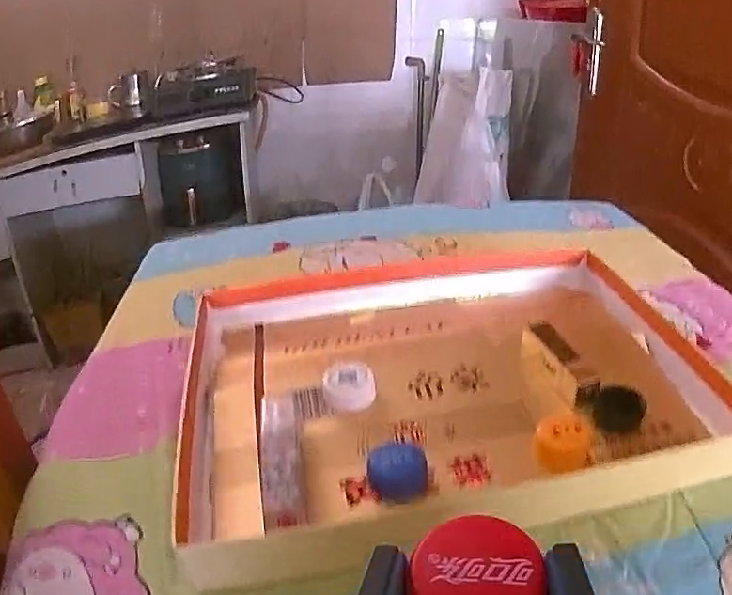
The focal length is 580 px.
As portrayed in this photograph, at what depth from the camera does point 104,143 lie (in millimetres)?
1540

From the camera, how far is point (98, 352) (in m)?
0.418

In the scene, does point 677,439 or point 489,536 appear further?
point 677,439

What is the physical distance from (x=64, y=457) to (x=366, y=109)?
197.9 centimetres

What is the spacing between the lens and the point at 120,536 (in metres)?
0.252

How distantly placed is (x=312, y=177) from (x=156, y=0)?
3.108ft

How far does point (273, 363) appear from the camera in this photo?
37.1 cm

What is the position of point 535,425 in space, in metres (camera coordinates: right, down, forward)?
(0.092, 0.069, 0.299)

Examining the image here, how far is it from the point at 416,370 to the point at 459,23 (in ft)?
6.691

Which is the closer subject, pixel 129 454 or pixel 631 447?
pixel 631 447

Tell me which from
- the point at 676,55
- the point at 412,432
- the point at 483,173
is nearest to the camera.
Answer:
the point at 412,432

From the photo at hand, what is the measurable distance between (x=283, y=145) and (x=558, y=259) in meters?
1.819

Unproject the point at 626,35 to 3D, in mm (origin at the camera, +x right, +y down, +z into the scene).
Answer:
(440, -505, 906)

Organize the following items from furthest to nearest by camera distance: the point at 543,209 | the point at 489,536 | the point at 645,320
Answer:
the point at 543,209
the point at 645,320
the point at 489,536

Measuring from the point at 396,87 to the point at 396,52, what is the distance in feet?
0.470

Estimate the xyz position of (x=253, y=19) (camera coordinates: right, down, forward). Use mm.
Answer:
(-448, -1029, 1927)

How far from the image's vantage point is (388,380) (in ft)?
1.112

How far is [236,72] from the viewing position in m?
1.629

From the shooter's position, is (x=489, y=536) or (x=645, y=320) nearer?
(x=489, y=536)

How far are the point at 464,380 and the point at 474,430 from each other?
0.040m

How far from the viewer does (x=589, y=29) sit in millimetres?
1020

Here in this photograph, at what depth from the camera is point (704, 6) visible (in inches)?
27.21

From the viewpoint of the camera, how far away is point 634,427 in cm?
29.1
